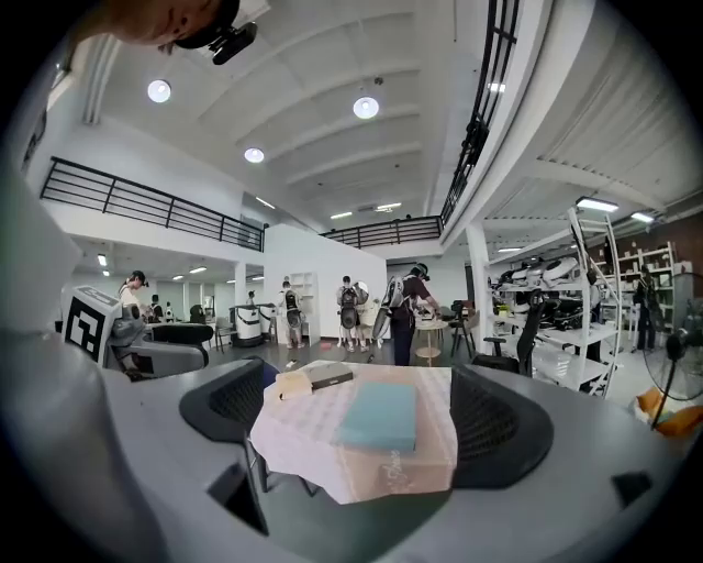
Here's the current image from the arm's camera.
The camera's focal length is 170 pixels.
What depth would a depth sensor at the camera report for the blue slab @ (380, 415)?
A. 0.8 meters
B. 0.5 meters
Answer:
B
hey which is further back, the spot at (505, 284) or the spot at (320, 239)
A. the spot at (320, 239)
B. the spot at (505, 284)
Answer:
A
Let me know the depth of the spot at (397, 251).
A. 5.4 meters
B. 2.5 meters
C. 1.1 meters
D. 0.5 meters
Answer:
A
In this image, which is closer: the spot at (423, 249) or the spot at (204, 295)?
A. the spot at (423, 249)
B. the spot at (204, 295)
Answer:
A
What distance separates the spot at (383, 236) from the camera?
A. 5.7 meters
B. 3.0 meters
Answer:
A
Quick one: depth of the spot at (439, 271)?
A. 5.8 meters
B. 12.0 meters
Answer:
A
